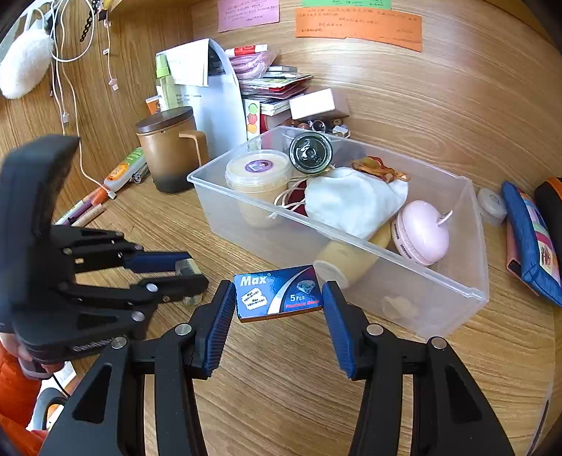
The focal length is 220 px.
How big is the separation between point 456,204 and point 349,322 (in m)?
0.225

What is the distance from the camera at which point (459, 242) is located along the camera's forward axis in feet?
0.567

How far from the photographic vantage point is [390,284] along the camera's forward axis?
132mm

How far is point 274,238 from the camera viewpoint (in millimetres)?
179

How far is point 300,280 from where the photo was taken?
124 mm

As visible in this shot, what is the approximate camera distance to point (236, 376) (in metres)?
0.136

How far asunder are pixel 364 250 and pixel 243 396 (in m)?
0.131

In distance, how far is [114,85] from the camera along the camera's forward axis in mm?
261

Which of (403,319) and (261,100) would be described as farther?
(261,100)

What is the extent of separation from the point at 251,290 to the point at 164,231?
0.618ft

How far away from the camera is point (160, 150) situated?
0.260 metres

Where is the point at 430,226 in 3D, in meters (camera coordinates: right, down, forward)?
(0.132, -0.002, 0.167)

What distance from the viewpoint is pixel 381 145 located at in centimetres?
34.1

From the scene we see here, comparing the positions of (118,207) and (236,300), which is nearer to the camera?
(236,300)

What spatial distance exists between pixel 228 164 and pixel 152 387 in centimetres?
22.6

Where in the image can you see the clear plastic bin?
(443, 285)

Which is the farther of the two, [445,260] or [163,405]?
[445,260]

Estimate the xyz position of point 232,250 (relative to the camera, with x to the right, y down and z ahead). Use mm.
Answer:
(-51, 23, 230)
